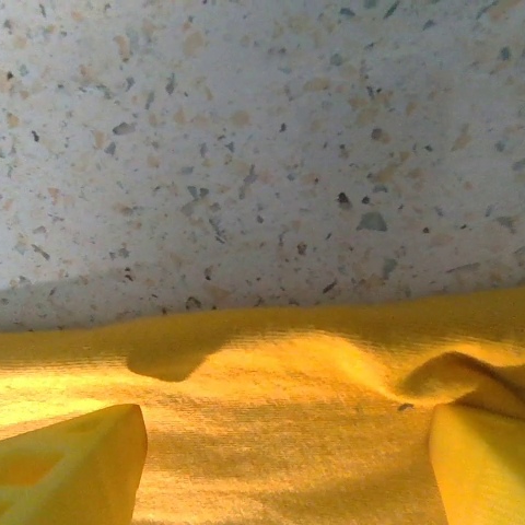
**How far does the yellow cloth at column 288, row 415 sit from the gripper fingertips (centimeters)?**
0.5 centimeters

